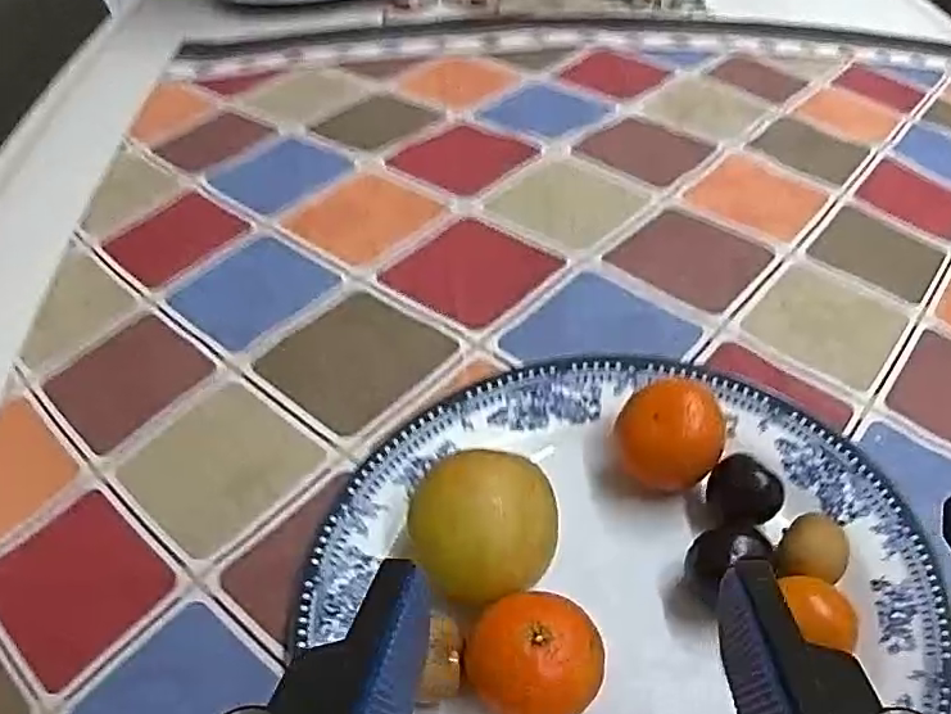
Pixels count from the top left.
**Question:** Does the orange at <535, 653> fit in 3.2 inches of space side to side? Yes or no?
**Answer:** yes

